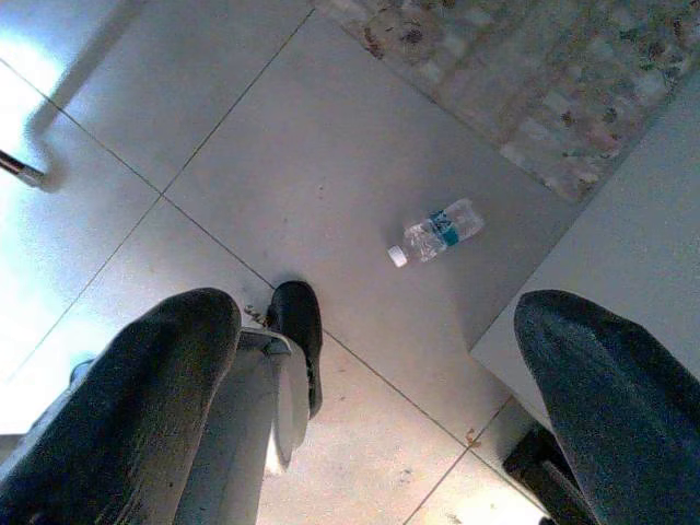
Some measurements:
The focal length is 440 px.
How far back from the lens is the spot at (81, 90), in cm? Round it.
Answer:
65cm
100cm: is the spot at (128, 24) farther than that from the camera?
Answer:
no
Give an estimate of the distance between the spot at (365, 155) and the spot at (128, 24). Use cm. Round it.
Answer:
40cm
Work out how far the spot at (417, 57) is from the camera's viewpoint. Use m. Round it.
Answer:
0.64m
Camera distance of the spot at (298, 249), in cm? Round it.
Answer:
65cm
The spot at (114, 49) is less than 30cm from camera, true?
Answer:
no
